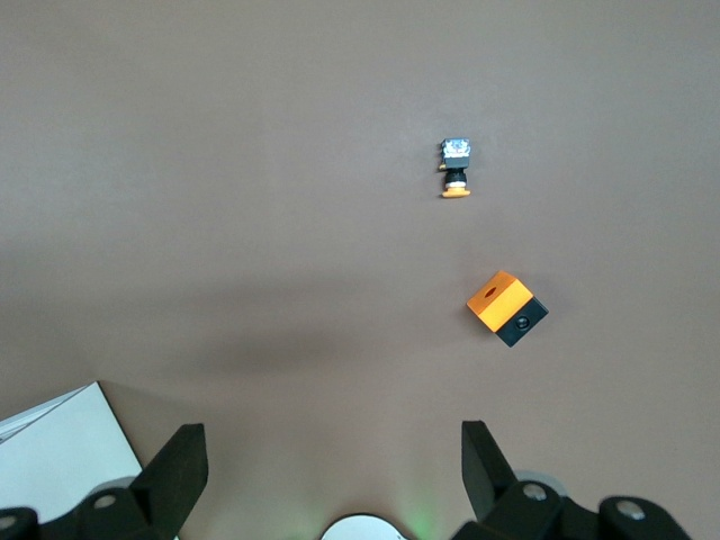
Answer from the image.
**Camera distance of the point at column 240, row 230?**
Approx. 640 millimeters.

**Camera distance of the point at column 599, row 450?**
Approx. 692 millimeters.

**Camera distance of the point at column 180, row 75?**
Approx. 605 millimeters.

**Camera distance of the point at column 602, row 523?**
Approx. 97 millimeters.

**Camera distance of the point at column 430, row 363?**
Approx. 671 millimeters.

